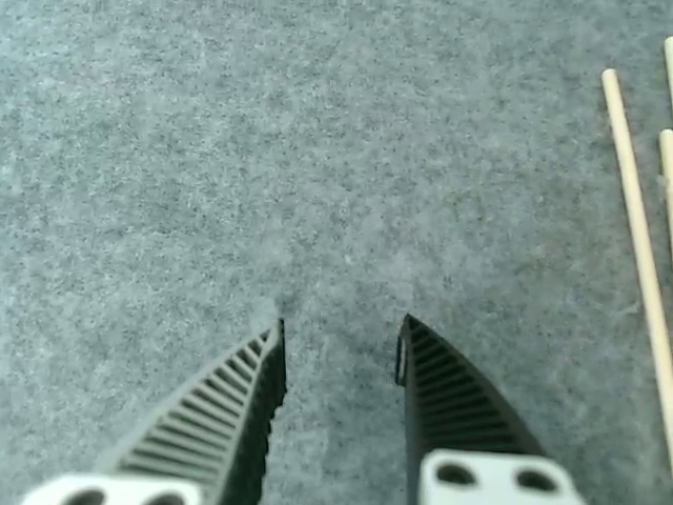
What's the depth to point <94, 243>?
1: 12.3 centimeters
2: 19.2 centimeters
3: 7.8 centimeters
2

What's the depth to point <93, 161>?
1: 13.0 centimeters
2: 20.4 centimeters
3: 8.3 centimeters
2

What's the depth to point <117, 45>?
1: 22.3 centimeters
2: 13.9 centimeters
1

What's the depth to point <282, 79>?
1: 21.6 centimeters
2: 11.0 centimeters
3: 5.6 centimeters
1

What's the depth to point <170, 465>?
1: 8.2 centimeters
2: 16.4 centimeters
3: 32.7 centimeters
1

